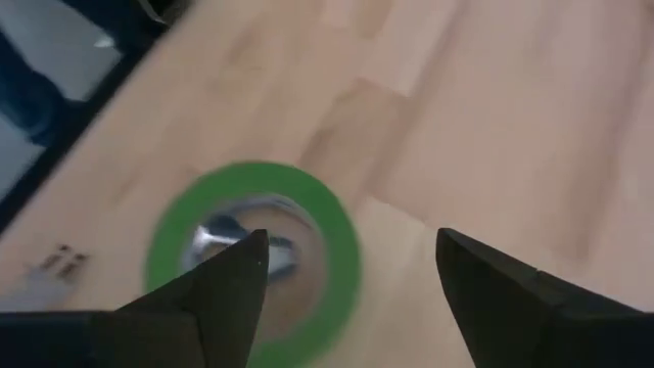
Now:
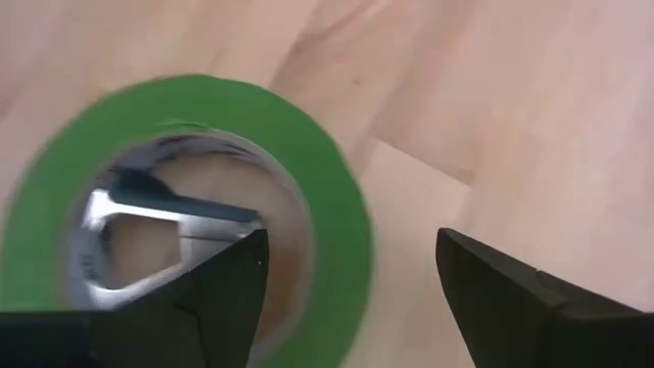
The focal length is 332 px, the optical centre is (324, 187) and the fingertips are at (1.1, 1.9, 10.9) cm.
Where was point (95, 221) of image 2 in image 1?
[198, 245]
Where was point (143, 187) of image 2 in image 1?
[228, 224]
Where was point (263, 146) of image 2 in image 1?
[294, 200]
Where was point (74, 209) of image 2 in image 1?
[187, 238]
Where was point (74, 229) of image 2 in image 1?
[186, 250]
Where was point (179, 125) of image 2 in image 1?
[247, 190]
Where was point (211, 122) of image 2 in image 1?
[265, 188]
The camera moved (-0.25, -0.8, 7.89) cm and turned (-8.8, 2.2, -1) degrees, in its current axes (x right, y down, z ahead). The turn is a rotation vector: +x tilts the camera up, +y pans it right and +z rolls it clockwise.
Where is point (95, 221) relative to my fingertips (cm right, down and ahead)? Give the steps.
Same point in image 1: (198, 245)
Lens distortion: small
Without the rotation = (198, 245) rotated by (8.8, -2.2, 1) degrees = (185, 192)
Parallax in x = 185 - 95 = 90 px
Pixels from centre = 185 - 324 = -139 px
Depth = (focal length × move right - pixels from centre × move ahead) / parallax = (332 × (-0.25) - (-139) × 7.89) / 90 = (-83 - (-1096.71)) / 90 = 1013.71 / 90 = 11.3 cm
Right of the camera = (x - centre x) × depth / focal length = (95 - 324) × 11.3 / 332 = -7.8 cm
Down from the camera = (y - centre y) × depth / focal length = (221 - 187) × 11.3 / 332 = 1.2 cm
Offset = (right, down, depth) - fingertips = (-7.8, 1.2, 11.3) - (1.1, 1.9, 10.9) = (-8.9, -0.7, 0.4) cm
Would closing now pinch that exact spot? no
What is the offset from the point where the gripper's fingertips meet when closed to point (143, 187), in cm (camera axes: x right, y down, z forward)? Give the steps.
Same point in image 1: (228, 224)
Lens distortion: small
Without the rotation = (228, 224) rotated by (8.8, -2.2, 1) degrees = (214, 171)
Parallax in x = 214 - 143 = 71 px
Pixels from centre = 214 - 324 = -110 px
Depth = (focal length × move right - pixels from centre × move ahead) / parallax = (332 × (-0.25) - (-110) × 7.89) / 71 = (-83 - (-867.9)) / 71 = 784.9 / 71 = 11.1 cm
Right of the camera = (x - centre x) × depth / focal length = (143 - 324) × 11.1 / 332 = -6.1 cm
Down from the camera = (y - centre y) × depth / focal length = (187 - 187) × 11.1 / 332 = 0.0 cm
Offset = (right, down, depth) - fingertips = (-6.1, 0.0, 11.1) - (1.1, 1.9, 10.9) = (-7.2, -1.9, 0.2) cm
Would closing now pinch that exact spot? no
